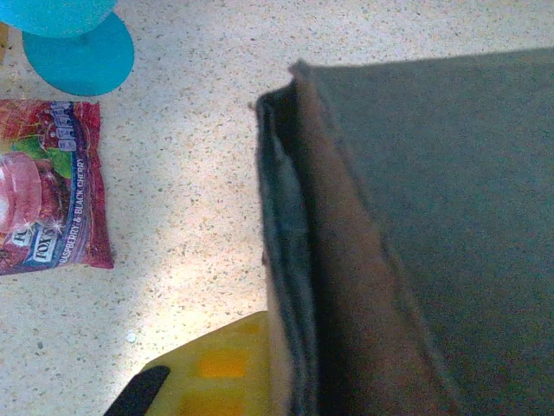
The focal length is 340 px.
Q1. Tell me the distance from the viewpoint to the point at 198,213. Round it.
A1. 29 cm

Q2. Is the point at 27,331 out past 40 cm from the camera? (Y/N)
A2. N

Q3. If I'm looking through this camera, how far away is the point at 98,370? Round it.
A3. 27 cm

Q4. Between the point at 129,280 and the point at 27,331, how far is it? Round it.
A4. 8 cm

Q5. The point at 144,146 is less than 20 cm from camera, true? (Y/N)
A5. N

Q6. Please tell me the depth of the point at 210,58 as seen from the camera. Round it.
A6. 29 cm

